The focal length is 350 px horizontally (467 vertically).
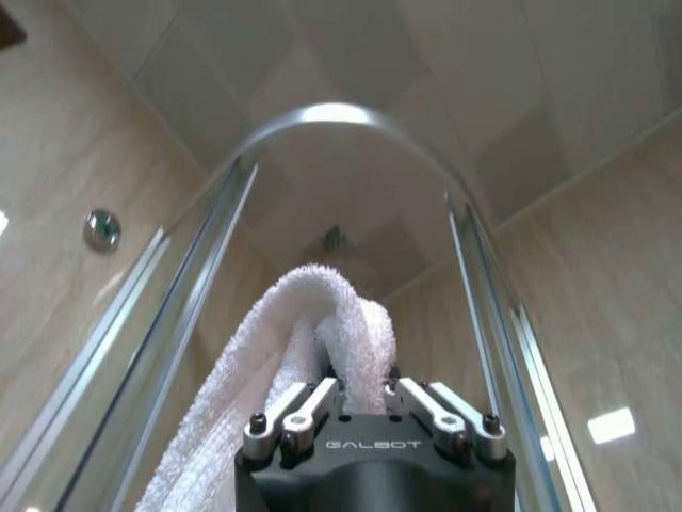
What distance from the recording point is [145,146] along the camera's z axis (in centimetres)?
121.9

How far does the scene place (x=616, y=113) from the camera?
3.781 ft

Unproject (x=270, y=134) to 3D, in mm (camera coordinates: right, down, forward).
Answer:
(-195, -252, 913)

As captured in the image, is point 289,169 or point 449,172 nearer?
point 449,172

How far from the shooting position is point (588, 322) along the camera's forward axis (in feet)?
3.233

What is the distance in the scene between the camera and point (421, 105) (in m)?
1.211

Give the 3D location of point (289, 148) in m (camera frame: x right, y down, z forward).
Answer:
(-0.209, -0.325, 1.322)

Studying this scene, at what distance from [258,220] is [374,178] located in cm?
51.4

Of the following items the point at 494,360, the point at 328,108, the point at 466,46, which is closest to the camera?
the point at 494,360

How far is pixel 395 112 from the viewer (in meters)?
1.235

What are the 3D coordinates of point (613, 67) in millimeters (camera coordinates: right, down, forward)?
(855, -462, 1089)

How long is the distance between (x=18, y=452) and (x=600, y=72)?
1.663m

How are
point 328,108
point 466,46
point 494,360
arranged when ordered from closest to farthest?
point 494,360 → point 328,108 → point 466,46

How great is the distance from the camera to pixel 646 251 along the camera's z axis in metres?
0.978

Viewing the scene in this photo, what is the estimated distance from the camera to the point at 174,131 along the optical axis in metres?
1.335

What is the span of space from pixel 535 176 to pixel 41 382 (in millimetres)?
1539

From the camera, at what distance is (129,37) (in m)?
1.189

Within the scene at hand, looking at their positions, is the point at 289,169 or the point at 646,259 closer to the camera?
the point at 646,259

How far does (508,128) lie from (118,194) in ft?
4.292

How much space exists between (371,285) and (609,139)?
97.8 cm

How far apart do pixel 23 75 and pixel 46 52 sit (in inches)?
4.49

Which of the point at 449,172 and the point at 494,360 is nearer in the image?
the point at 494,360

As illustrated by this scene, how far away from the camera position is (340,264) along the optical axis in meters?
1.558
